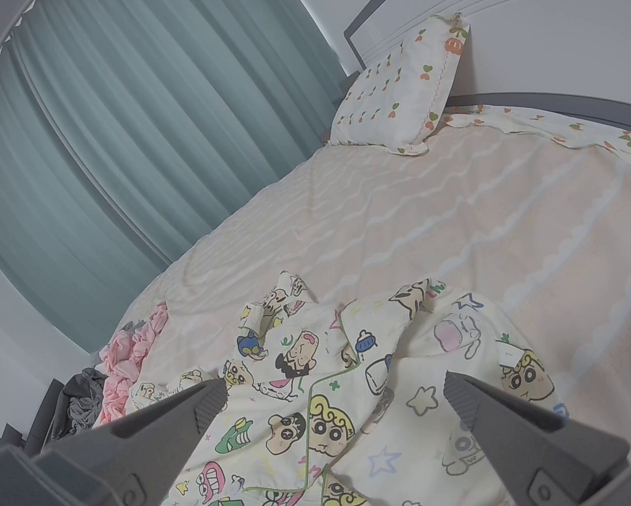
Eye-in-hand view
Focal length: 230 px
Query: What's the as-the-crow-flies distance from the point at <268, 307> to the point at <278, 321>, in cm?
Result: 4.0 cm
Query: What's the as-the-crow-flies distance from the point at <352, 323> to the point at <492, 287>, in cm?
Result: 13.3 cm
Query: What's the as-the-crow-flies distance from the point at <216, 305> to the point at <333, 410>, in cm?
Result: 39.8 cm
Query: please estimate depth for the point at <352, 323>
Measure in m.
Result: 0.203 m
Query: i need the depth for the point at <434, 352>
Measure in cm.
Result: 16.1 cm
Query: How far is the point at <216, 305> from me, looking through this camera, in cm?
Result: 48.4 cm
